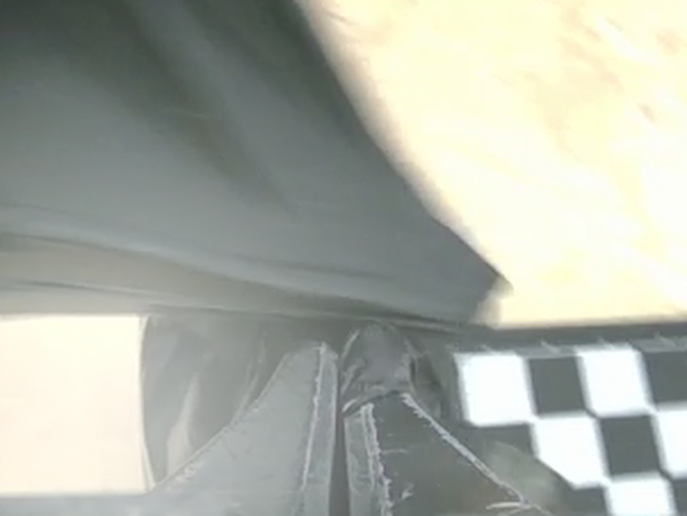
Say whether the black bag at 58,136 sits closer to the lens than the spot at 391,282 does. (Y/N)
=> Y
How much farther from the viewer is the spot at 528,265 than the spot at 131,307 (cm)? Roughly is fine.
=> about 41 centimeters
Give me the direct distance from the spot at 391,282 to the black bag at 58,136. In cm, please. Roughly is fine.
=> about 5 centimeters
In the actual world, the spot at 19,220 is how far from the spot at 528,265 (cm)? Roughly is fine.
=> about 46 centimeters
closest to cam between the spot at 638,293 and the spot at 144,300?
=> the spot at 144,300
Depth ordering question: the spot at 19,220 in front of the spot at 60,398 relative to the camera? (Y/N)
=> Y
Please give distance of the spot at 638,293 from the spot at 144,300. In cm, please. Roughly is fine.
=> about 47 centimeters
